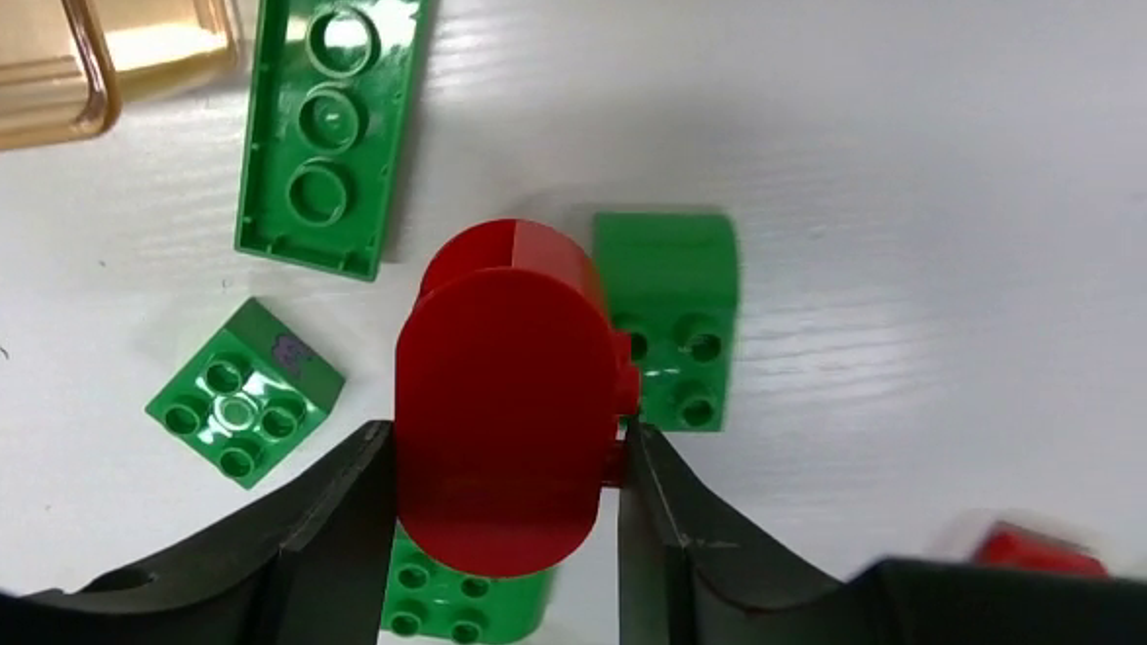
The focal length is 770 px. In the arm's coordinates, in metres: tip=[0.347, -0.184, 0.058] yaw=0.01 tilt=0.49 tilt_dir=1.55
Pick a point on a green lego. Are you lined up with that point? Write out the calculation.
Green lego: at (254, 391)
Going straight down, the gripper lands at: (490, 444)
Offset right in the picture ≈ -0.055 m
Offset up in the picture ≈ -0.002 m
Picture right, in the arm's axes = (cos(yaw), sin(yaw)) = (cos(0.01), sin(0.01)) = (1.000, 0.010)
Picture up, in the arm's axes = (-sin(yaw), cos(yaw)) = (-0.010, 1.000)
Move = offset right · picture right + offset up · picture up = -0.055 · (1.000, 0.010) + (-0.002) · (-0.010, 1.000) = (-0.055, -0.003) m
Target = tip + move = (0.347, -0.184) + (-0.055, -0.003) = (0.292, -0.187) m
Distance to move = √((-0.055)² + (-0.003)²) = 0.055 m
Lined up (within 0.02 m)? 0.055 ≥ 0.02, so no
